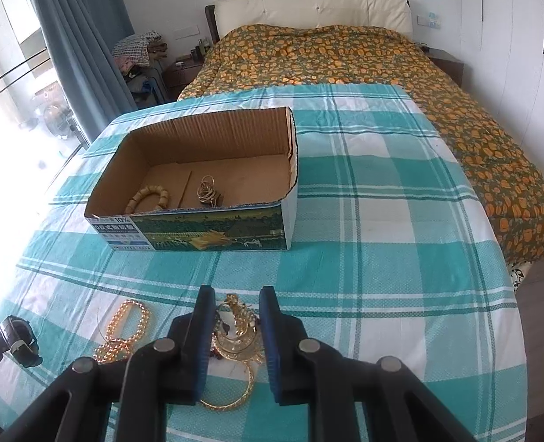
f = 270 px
Q: Where along the depth axis is point <217, 92>, counting from the camera in cm?
A: about 141 cm
Q: Hey, which is nearer the camera, the open cardboard box at pixel <196, 225> or the orange patterned cover at pixel <372, 58>?
A: the open cardboard box
Q: Measure the straight-line distance from the open cardboard box at pixel <196, 225> to point <217, 92>. Report lengths in cm.
A: about 135 cm
Q: How far is point <315, 26> from where the picture was taken in cm?
A: about 172 cm
Q: Camera-wise, point <266, 402> or point <206, 2>, which is closer?
A: point <266, 402>
Q: What's the z-distance of point <239, 310> from the camera in cm?
A: about 12 cm
Q: Point <428, 330> is how far from the camera in cm?
A: about 24 cm
Q: Looking at this photo, what's the depth of point <276, 439> in cm?
A: about 19 cm
